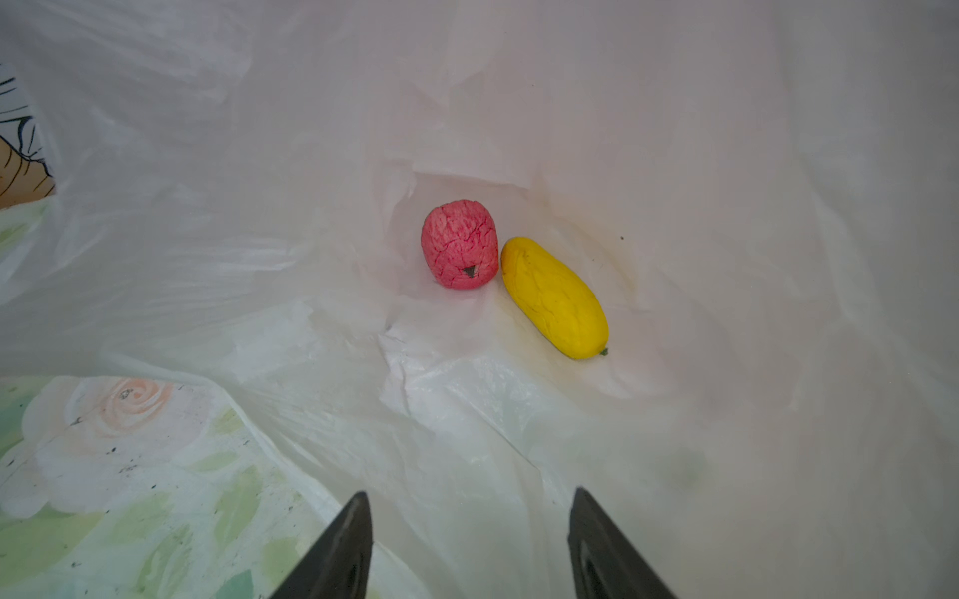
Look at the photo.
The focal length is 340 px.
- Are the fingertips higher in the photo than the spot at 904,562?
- yes
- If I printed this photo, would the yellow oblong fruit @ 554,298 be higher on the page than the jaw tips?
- yes
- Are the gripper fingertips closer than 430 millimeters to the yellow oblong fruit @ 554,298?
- yes
